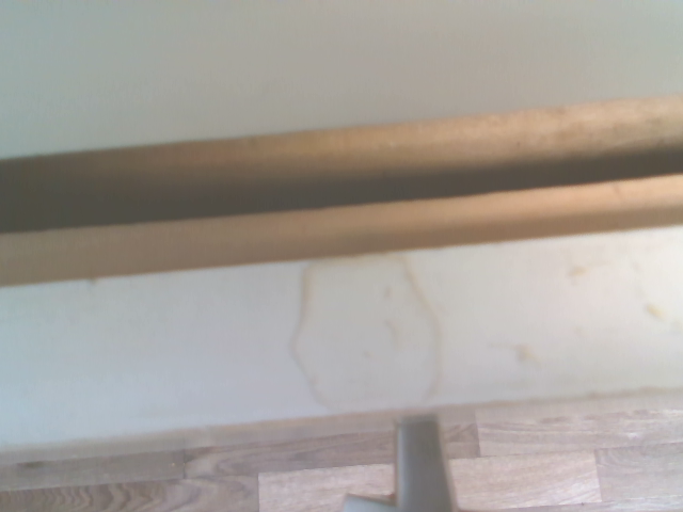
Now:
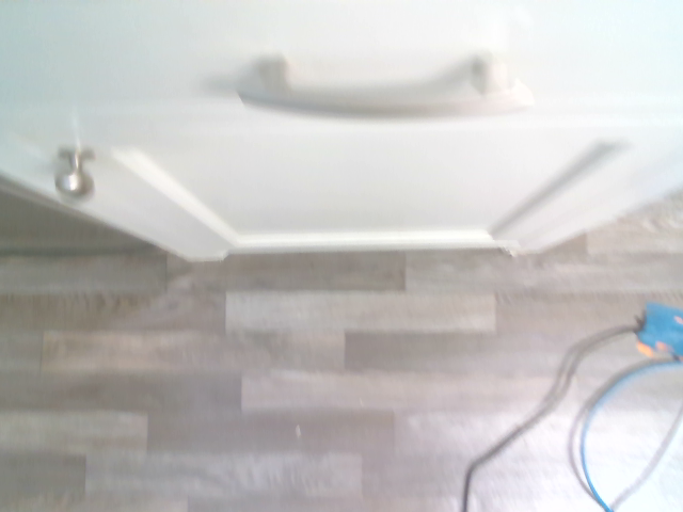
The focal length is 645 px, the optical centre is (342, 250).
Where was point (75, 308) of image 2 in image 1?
[75, 507]
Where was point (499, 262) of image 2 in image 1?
[593, 411]
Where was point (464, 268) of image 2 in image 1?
[550, 420]
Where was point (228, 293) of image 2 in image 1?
[262, 476]
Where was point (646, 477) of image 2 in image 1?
out of view
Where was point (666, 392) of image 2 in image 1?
out of view
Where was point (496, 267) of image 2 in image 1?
[590, 416]
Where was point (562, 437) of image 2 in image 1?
out of view
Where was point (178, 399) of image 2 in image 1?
out of view
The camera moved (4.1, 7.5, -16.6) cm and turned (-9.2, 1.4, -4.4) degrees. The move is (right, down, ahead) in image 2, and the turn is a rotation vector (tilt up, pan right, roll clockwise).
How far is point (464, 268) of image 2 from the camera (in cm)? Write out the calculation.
Match in image 1: (550, 420)
Lens distortion: small
With the camera's turn undone = (550, 420) rotated by (9.2, -1.4, 4.4) degrees = (518, 326)
Disparity in y = 326 - 268 = 58 px
Pixels from centre = 326 - 250 = 76 px
Depth = (focal length * move down - pixels from centre * move ahead) / disparity = (645 * 7.5 - 76 * (-16.6)) / 58 = (4837.5 - (-1261.6)) / 58 = 6099.1 / 58 = 105.2 cm
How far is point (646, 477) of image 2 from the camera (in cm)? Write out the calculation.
Match in image 1: out of view, so can't triangulate
Depth by eye: about 103.6 cm
